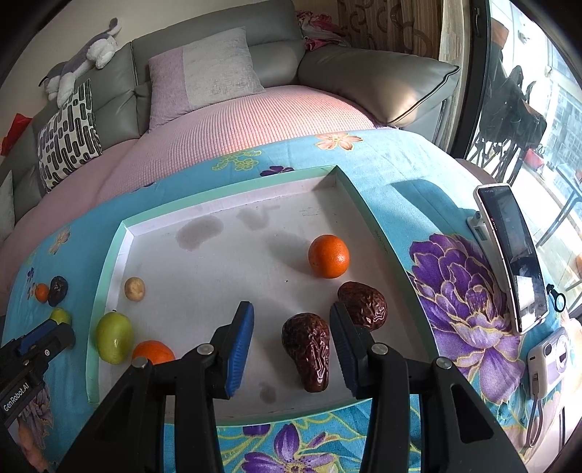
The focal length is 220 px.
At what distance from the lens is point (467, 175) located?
266 millimetres

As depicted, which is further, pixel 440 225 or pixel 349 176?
pixel 349 176

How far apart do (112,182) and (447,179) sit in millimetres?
679

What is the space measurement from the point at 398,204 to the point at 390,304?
0.125 meters

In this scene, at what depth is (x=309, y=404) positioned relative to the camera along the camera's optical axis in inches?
5.15

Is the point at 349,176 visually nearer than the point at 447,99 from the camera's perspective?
Yes

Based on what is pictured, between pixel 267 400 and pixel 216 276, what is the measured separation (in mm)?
120

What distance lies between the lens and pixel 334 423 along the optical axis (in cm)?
11.9

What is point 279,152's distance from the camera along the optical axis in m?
0.329

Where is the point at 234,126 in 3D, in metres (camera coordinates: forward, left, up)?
(0.414, 0.118, 0.266)

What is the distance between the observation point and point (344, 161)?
0.297m

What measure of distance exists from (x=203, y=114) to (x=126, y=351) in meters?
0.605

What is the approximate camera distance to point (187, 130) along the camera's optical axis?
447mm

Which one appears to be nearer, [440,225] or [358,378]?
[358,378]

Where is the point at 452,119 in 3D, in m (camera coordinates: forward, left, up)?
(0.532, -0.578, 0.464)

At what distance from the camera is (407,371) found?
6.1 cm

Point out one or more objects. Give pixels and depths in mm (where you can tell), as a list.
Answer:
- small tan fruit (134,288): 180 mm
- shallow white tray (112,256): 207 mm
- glazed door (527,91)
- green fruit (113,342): 136 mm
- phone (513,254)
- large orange (152,352): 132 mm

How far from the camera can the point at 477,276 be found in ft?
0.538
